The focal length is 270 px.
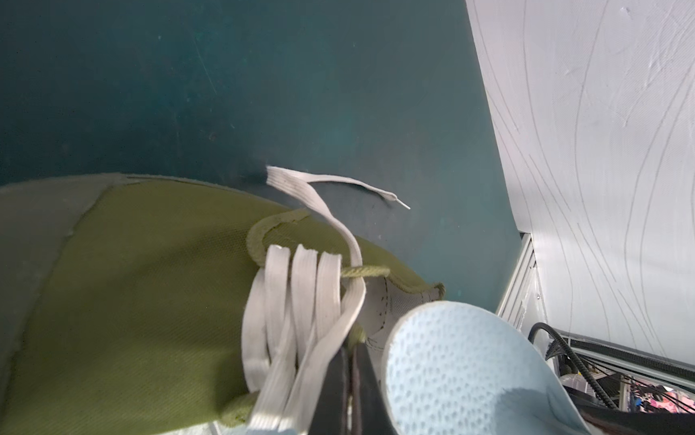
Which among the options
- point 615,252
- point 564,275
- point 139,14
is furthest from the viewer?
point 564,275

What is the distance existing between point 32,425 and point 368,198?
21.2 centimetres

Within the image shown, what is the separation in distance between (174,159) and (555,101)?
517 millimetres

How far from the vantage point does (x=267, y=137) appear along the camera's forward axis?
17.9cm

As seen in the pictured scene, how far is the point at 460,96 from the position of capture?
35.9 centimetres

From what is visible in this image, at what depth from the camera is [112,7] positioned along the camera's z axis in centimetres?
12.7

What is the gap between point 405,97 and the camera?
10.89 inches

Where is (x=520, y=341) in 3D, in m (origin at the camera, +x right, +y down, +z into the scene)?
(0.098, 0.066, 0.154)

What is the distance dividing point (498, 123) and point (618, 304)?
0.401 meters

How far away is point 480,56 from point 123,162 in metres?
0.486

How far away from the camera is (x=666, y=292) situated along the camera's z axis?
456mm

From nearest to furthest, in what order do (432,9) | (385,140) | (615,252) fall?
(385,140) → (432,9) → (615,252)

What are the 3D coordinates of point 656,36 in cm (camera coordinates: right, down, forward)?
(37.6, -20.6, 32.2)

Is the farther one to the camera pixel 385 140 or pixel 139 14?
pixel 385 140

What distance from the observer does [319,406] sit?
71 mm

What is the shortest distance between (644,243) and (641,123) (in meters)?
0.193

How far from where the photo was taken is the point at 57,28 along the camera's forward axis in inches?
4.52

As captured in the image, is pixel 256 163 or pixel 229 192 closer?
pixel 229 192

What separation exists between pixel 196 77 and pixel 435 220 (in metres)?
0.262

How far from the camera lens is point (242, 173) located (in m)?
0.169

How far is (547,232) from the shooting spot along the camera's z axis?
0.530m

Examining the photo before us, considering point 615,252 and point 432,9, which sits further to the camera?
point 615,252

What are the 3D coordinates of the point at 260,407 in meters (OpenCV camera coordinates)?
(-0.028, 0.057, 0.088)
